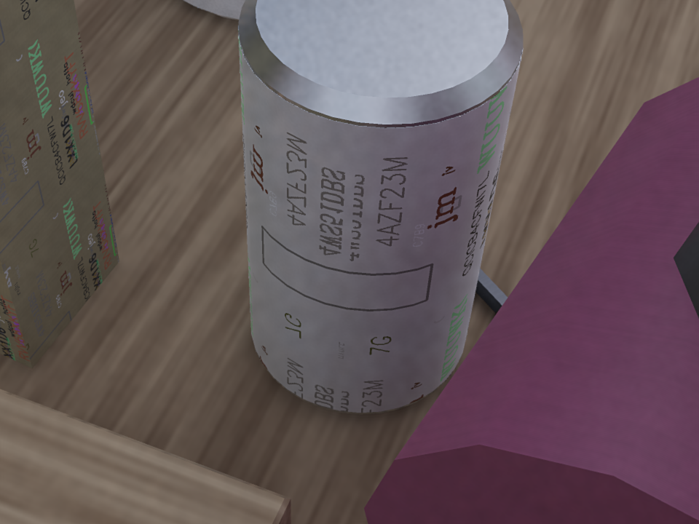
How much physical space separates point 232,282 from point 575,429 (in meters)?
0.215

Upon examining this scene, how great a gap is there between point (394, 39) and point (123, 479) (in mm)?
127

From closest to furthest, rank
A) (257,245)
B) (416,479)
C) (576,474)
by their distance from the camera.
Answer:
(576,474) < (416,479) < (257,245)

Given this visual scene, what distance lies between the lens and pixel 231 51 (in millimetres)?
441

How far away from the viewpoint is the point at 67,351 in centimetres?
34.9

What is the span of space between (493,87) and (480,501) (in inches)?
4.18

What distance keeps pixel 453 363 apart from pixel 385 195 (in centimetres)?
9.2

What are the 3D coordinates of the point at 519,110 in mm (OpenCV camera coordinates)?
(63, -56, 426)

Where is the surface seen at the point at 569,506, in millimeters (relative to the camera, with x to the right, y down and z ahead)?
(32, 35, 168)

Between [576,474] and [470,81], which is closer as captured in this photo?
[576,474]

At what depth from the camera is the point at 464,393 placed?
189mm

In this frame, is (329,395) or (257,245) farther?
(329,395)

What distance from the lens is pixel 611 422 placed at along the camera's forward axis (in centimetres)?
16.5

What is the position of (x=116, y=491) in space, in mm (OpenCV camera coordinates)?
(-58, 57, 287)

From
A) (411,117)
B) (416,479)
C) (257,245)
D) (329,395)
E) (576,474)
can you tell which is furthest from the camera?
(329,395)

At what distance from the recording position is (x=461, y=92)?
25.0 cm

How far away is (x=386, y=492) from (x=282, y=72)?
3.93 inches

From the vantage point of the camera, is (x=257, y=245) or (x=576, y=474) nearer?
(x=576, y=474)

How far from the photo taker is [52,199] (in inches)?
12.54

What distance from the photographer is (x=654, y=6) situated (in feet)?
1.541

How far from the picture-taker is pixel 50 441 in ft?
0.968

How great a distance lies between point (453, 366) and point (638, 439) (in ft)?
0.594

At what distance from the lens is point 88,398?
1.111ft
